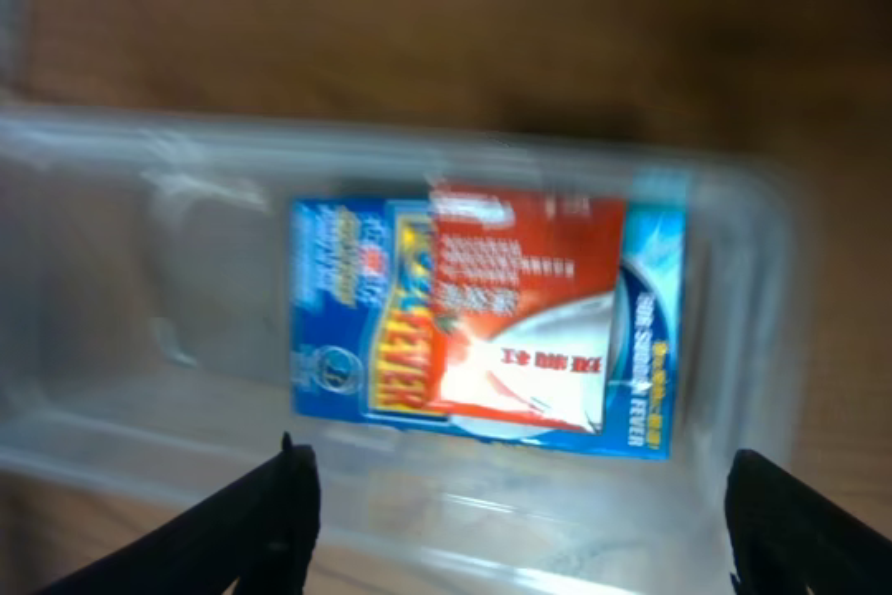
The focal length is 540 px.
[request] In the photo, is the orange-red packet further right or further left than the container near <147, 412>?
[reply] Right
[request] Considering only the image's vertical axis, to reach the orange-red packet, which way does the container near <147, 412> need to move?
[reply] Up
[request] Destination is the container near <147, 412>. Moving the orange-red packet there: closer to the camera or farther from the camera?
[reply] Farther
